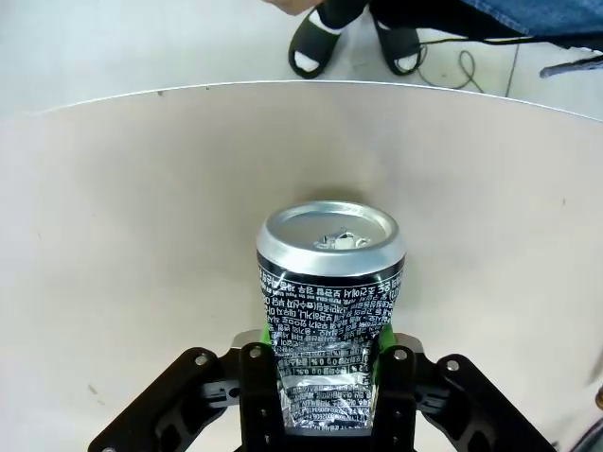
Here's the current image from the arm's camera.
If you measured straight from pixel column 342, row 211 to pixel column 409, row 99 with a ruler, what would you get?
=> It's about 52 millimetres.
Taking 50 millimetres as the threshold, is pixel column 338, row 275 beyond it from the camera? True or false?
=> true
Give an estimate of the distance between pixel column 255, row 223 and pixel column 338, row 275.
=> About 53 millimetres.
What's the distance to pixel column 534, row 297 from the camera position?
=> Approximately 164 millimetres.
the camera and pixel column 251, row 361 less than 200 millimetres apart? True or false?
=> true
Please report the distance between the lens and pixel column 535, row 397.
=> 206 millimetres.
